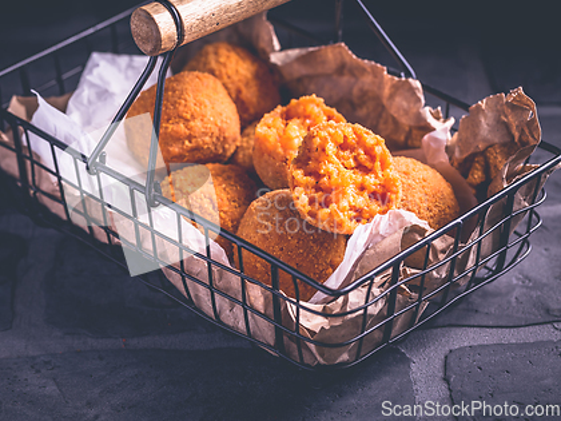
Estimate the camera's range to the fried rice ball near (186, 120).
45.3 cm
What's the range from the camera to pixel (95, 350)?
44.7 cm
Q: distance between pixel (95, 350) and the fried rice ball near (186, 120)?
11.4 cm
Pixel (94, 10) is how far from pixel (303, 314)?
32.7 cm
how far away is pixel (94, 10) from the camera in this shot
64.1 cm
